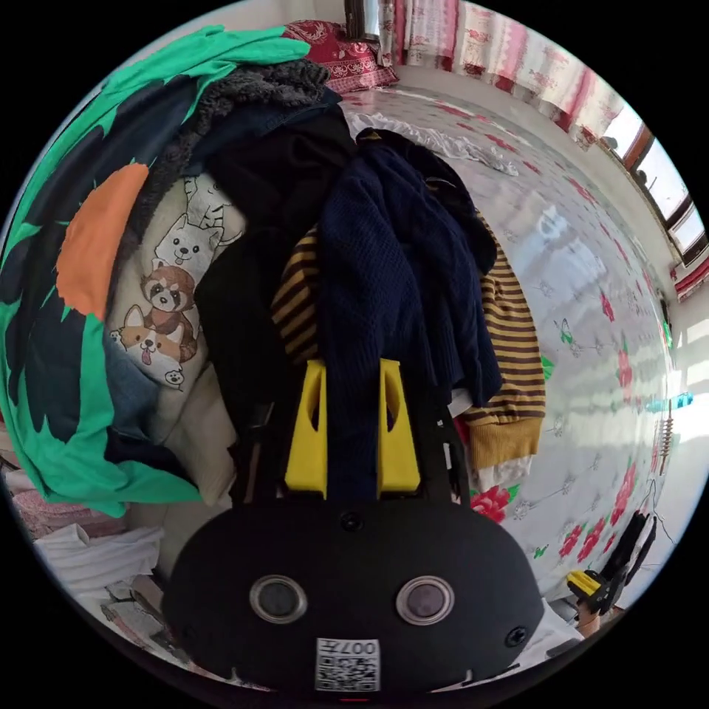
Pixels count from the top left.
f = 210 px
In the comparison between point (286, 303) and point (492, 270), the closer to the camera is point (286, 303).
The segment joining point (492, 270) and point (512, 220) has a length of 7.8 inches.
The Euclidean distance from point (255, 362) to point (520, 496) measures 14.8 inches.
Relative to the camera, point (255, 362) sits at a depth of 6.9 inches.
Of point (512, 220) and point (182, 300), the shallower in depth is point (182, 300).
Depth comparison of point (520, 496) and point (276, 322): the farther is point (520, 496).
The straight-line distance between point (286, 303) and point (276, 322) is 0.8 inches.
